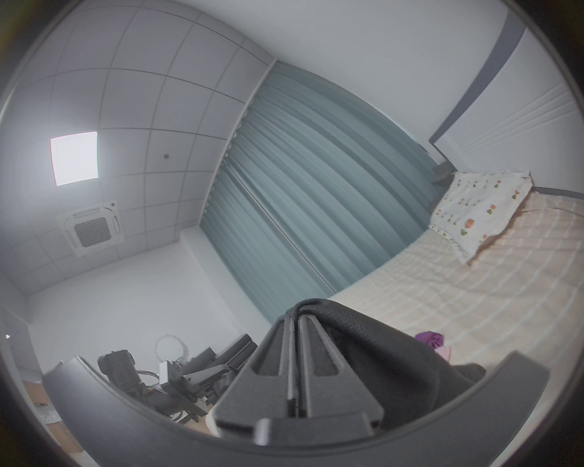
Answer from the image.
**Question:** Estimate the distance from the camera to point (416, 306). I need it in m. A rough figure will do. Number only.
**Answer:** 0.5

**Question:** From the camera's point of view, which is nearer: point (290, 225) or point (242, 291)?
**Answer:** point (290, 225)

**Question:** Point (293, 296): more than 4 m from the lens or not?
**Answer:** No

